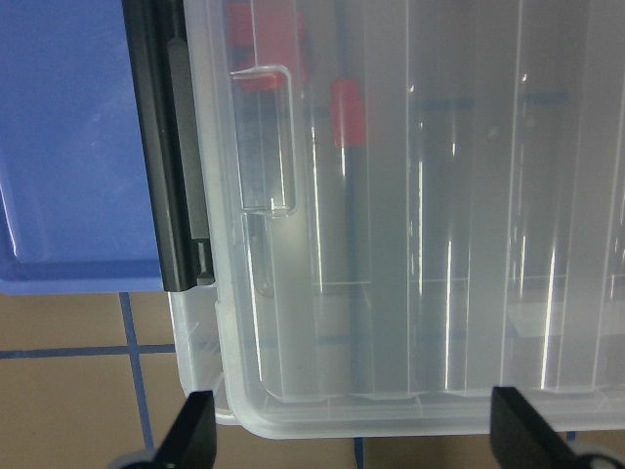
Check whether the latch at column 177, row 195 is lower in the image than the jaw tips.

No.

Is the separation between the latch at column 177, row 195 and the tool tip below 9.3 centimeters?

No.

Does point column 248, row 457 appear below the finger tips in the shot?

Yes.

